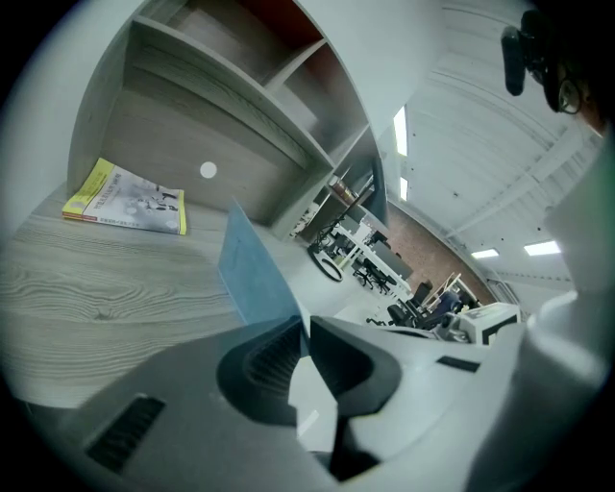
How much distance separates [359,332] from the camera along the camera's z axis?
72 mm

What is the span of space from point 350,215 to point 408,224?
9.527ft

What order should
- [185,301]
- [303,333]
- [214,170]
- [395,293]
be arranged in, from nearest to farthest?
1. [303,333]
2. [185,301]
3. [214,170]
4. [395,293]

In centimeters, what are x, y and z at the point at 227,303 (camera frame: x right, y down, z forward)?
(-12.7, 9.5, 21.1)

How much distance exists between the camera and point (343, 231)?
8.649 feet

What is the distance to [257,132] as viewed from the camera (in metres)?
0.34

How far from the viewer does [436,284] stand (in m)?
3.35

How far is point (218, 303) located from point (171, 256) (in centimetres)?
12.2

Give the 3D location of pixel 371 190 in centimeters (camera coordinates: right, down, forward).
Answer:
(26.4, -21.8, 53.1)

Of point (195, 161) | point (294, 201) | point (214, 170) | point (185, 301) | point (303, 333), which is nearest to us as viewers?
point (303, 333)

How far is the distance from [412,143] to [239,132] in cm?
318.3

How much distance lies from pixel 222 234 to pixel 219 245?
0.163 feet

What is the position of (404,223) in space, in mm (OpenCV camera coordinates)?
(3256, -717, 4228)

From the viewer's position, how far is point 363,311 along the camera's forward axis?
215.2 centimetres

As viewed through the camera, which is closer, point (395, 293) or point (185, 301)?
point (185, 301)

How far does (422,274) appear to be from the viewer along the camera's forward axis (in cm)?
367.4

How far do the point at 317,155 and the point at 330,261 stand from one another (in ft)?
1.47

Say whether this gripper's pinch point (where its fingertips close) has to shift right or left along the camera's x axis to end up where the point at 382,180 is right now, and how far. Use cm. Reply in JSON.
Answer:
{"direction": "right", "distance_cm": 29.8}

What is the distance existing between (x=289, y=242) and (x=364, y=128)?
0.52m

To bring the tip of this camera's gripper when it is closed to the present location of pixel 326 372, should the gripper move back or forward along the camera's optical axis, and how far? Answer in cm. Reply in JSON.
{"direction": "back", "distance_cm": 3.0}

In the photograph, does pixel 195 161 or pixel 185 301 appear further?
pixel 195 161

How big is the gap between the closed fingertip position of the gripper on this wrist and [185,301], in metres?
0.19

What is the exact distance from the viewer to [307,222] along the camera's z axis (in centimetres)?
62.7

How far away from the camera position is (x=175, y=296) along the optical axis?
0.522 ft

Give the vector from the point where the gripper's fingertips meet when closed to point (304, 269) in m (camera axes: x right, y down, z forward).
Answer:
(-0.012, 0.029, 0.371)

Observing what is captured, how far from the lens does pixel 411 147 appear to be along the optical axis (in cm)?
211.8

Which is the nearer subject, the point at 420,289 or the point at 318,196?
the point at 318,196
